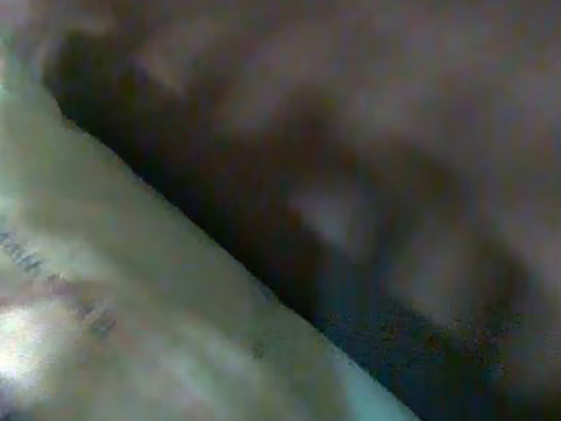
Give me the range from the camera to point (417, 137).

roughly 9.9 centimeters

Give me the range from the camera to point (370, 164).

roughly 10.2 centimeters

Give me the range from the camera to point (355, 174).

roughly 10.3 centimeters

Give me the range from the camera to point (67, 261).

roughly 8.4 centimeters

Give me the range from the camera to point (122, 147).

roughly 11.1 centimeters

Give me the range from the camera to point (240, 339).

roughly 8.6 centimeters

